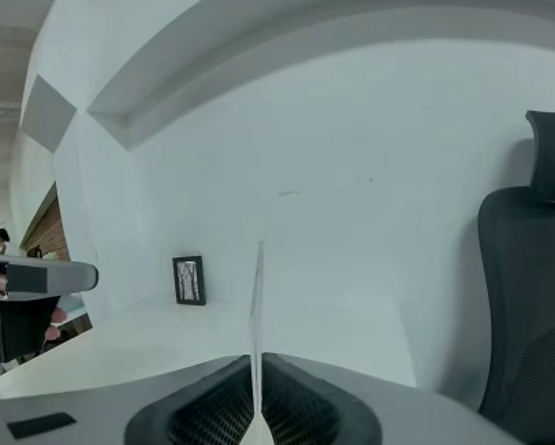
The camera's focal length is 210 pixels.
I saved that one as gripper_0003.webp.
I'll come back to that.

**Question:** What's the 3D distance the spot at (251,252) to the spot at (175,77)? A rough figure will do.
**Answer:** The spot at (175,77) lies at a distance from the spot at (251,252) of about 0.59m.

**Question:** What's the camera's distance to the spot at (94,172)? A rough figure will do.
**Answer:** The camera sees the spot at (94,172) at a depth of 0.55m.

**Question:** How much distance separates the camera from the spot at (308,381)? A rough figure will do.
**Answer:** The distance from the camera to the spot at (308,381) is 0.07m.

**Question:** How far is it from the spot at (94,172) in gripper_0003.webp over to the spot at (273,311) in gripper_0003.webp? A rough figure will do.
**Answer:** Measured in 3D, the distance from the spot at (94,172) in gripper_0003.webp to the spot at (273,311) in gripper_0003.webp is 0.72m.

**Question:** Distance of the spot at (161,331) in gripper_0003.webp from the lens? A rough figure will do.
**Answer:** The camera sees the spot at (161,331) in gripper_0003.webp at a depth of 0.43m.

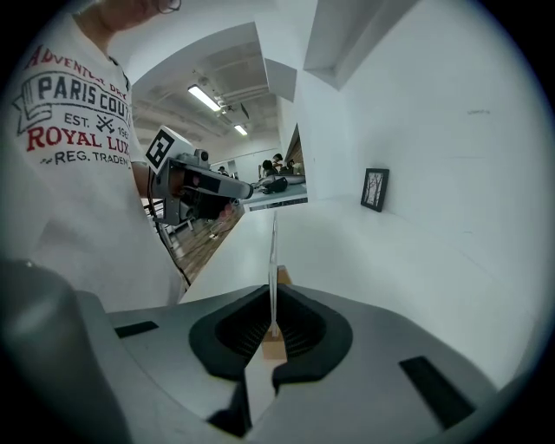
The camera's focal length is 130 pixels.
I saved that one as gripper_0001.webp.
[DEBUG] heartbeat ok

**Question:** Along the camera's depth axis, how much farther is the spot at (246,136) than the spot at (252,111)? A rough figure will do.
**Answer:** The depth gap between the spot at (252,111) and the farther spot at (246,136) is 1.03m.

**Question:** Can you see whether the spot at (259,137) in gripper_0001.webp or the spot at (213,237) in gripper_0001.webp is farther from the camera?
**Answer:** Of the spot at (259,137) in gripper_0001.webp and the spot at (213,237) in gripper_0001.webp, the more distant from the viewpoint is the spot at (259,137) in gripper_0001.webp.

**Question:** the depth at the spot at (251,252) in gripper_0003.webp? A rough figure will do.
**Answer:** Looking through the camera, the spot at (251,252) in gripper_0003.webp is about 0.52m away.

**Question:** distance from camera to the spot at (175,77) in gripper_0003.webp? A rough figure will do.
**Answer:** Judging by eye, the spot at (175,77) in gripper_0003.webp is 0.55m from the camera.

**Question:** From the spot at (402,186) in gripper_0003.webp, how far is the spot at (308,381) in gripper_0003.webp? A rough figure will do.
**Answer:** The spot at (402,186) in gripper_0003.webp and the spot at (308,381) in gripper_0003.webp sit about 0.41m from each other.

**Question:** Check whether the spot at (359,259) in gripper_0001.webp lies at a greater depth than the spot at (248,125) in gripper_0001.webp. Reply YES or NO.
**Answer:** NO

